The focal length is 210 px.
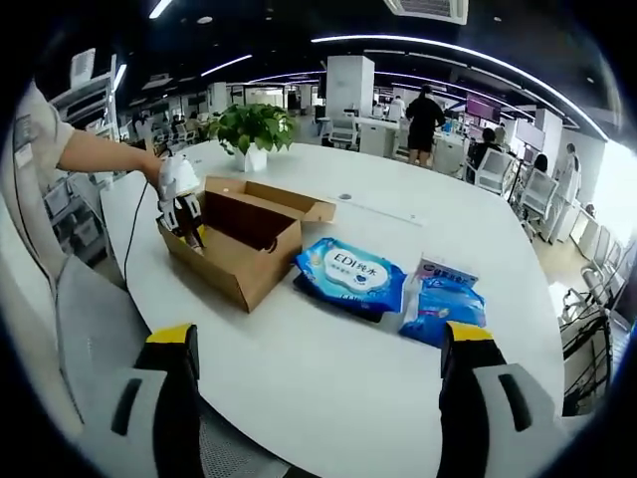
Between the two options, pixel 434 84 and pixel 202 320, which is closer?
pixel 202 320

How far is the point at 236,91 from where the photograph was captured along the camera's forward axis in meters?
4.879

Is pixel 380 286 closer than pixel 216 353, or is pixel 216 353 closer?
pixel 216 353

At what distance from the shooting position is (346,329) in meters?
0.285

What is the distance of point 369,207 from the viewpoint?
22.88 inches

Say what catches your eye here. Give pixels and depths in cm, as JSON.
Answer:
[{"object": "white table", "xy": [328, 368], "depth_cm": 23.4}, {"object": "potted plant", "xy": [249, 124], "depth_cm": 67.2}]

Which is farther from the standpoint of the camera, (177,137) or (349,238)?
(177,137)

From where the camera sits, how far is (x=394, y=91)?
16.173 ft

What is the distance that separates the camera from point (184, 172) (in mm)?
303

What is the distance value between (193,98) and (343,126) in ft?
16.982

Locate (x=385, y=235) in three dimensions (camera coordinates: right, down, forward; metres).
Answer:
(0.155, 0.000, 0.475)

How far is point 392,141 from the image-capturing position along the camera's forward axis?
2947mm

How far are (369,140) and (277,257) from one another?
3.086 metres

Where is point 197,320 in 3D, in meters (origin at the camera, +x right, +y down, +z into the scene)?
(-0.197, 0.138, 0.279)

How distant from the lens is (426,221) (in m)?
0.534

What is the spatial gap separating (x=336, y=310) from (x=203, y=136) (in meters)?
5.732

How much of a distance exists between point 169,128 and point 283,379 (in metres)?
6.902

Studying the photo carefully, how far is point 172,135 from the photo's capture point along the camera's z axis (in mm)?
4478
